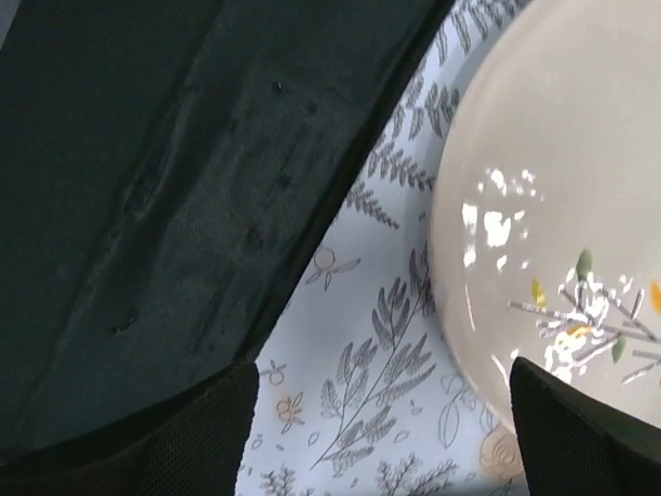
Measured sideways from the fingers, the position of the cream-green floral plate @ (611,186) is nine centimetres right.
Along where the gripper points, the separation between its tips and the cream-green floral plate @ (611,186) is seven centimetres.
